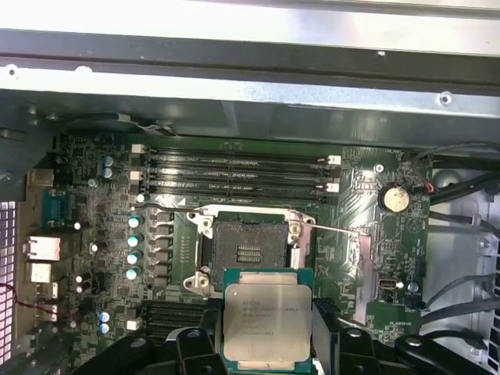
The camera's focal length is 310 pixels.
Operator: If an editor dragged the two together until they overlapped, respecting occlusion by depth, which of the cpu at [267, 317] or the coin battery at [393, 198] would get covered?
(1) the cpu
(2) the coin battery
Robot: 2
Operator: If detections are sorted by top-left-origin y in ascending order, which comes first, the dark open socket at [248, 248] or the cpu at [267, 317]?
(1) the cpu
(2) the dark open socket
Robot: 2
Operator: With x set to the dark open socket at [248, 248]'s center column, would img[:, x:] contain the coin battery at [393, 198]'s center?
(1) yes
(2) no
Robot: 1
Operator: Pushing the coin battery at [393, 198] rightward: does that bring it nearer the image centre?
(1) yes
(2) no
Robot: 2
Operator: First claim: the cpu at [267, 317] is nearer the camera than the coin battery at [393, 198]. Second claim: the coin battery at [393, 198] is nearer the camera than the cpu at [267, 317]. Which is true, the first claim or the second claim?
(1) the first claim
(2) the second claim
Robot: 1
